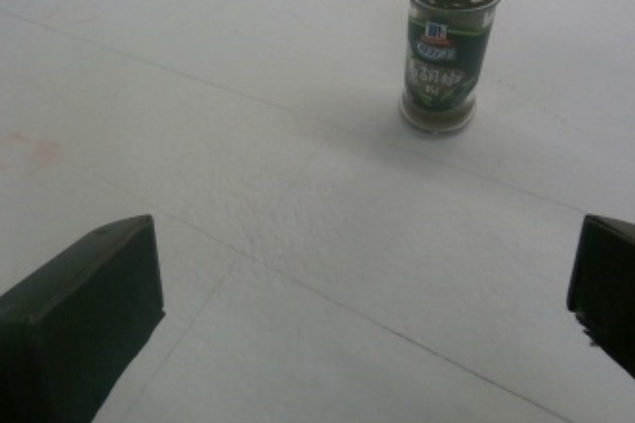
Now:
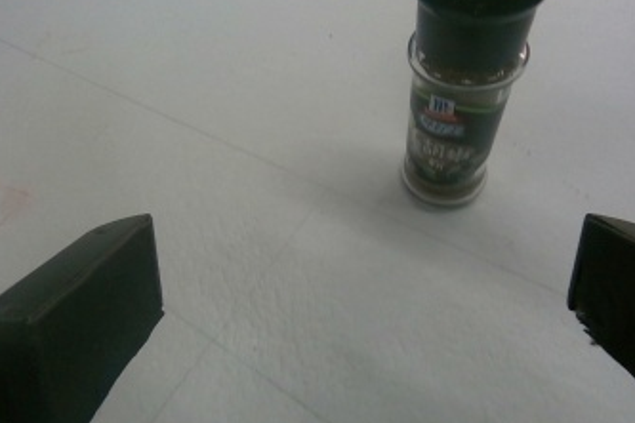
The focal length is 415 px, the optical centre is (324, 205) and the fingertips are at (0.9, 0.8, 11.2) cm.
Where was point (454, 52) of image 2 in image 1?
out of view
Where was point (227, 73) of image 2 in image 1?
[234, 32]
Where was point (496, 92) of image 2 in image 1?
[483, 14]
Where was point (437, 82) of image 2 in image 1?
[432, 8]
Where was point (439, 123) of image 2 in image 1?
[433, 48]
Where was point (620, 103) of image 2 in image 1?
[593, 43]
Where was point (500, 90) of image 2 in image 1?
[486, 12]
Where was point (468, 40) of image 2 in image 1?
out of view
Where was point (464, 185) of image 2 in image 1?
[457, 111]
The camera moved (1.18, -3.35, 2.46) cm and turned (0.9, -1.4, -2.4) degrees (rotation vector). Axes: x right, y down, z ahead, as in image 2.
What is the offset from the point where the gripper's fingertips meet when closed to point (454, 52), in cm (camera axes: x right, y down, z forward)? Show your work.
In image 1: out of view, so can't triangulate
Estimated depth ≈ 13.4 cm
Right of the camera = (x - centre x) · depth / focal length = (454 - 324) · 13.4 / 415 = 4.2 cm
Down from the camera = (y - centre y) · depth / focal length = (52 - 205) · 13.4 / 415 = -4.9 cm
Offset = (right, down, depth) - fingertips = (4.2, -4.9, 13.4) - (0.9, 0.8, 11.2) = (3.3, -5.7, 2.2) cm
Between the fingers? no
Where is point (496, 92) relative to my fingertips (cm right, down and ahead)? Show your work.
In image 1: (483, 14)
Lens distortion: small
Without the rotation = (483, 14) rotated by (-0.9, 1.4, 2.4) degrees = (501, 27)
Disparity in y = 27 - 92 = -65 px
Pixels from centre = 27 - 205 = -178 px
Depth = (focal length · move down - pixels from centre · move ahead) / disparity = (415 · (-3.35) - (-178) · 2.46) / (-65) = (-1390.25 - (-437.88)) / (-65) = -952.37 / (-65) = 14.7 cm
Right of the camera = (x - centre x) · depth / focal length = (496 - 324) · 14.7 / 415 = 6.1 cm
Down from the camera = (y - centre y) · depth / focal length = (92 - 205) · 14.7 / 415 = -4.0 cm
Offset = (right, down, depth) - fingertips = (6.1, -4.0, 14.7) - (0.9, 0.8, 11.2) = (5.2, -4.8, 3.5) cm
Between the fingers? no
